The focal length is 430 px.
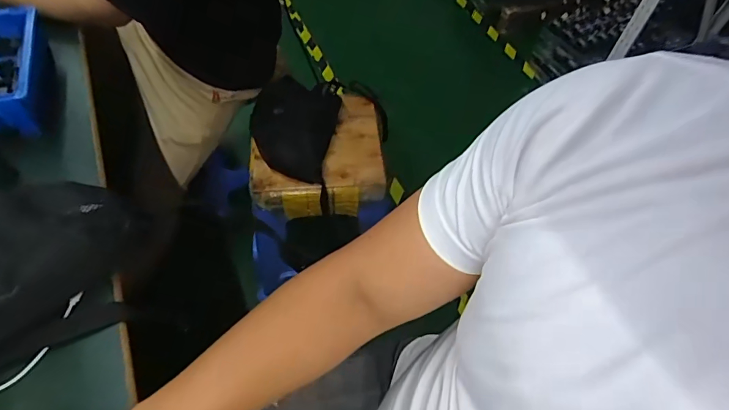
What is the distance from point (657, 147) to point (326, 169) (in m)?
0.73

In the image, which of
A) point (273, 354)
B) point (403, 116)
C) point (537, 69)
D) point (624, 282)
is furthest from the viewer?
point (403, 116)

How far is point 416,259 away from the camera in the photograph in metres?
0.36

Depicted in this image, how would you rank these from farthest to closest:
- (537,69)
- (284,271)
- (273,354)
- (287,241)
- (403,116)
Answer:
(403,116)
(537,69)
(284,271)
(287,241)
(273,354)

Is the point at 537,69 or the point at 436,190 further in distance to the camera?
the point at 537,69

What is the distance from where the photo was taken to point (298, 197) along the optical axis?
91.6 centimetres

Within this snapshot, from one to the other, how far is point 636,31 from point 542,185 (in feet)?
4.84

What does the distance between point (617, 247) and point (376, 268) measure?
0.19 m

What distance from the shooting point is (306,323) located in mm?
379

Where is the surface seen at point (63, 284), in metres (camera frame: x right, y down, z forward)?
(-0.314, 0.083, 0.452)

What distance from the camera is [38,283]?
43.3 centimetres

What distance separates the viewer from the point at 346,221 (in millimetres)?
979

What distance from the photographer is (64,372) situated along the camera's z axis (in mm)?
453

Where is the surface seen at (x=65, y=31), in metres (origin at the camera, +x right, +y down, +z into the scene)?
(-0.520, -0.301, 0.754)

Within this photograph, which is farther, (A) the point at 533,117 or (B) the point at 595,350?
(A) the point at 533,117

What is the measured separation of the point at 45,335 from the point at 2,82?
0.40 meters

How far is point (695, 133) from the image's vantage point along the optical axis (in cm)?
21.1

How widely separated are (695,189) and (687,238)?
1.06 inches

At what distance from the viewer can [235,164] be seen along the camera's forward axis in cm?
138.6

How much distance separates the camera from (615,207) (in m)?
0.22

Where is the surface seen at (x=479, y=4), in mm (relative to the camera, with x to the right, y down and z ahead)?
(498, -866, 1875)

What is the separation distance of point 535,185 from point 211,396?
32.5 cm

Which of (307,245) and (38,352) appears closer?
(38,352)
